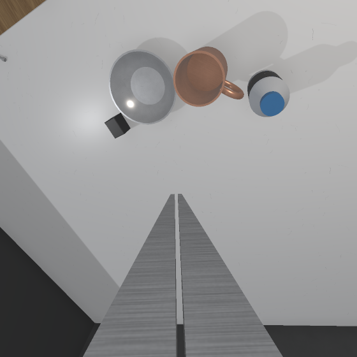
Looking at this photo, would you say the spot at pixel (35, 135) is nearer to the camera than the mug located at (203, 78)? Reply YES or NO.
NO.
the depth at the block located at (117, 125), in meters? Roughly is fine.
0.47
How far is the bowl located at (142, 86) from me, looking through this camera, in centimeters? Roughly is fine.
45
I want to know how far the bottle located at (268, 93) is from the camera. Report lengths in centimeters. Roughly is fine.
31
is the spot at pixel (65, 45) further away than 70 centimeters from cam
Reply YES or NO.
NO.
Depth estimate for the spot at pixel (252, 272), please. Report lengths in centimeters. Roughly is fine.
67
